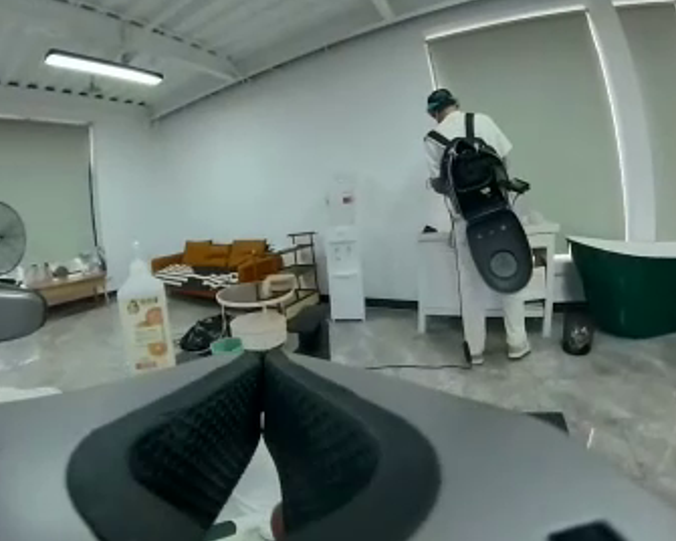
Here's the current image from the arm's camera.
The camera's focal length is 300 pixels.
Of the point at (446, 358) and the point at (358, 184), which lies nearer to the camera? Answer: the point at (446, 358)
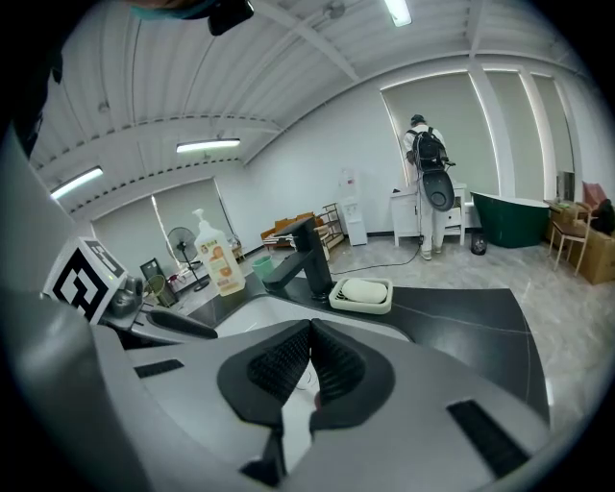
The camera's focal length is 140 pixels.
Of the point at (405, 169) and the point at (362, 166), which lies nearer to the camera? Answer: the point at (405, 169)
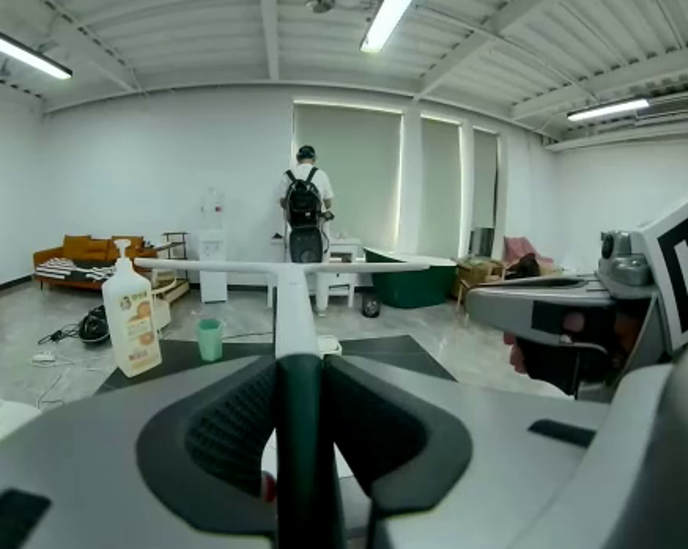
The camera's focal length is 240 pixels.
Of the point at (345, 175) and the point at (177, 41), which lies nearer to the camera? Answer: the point at (177, 41)
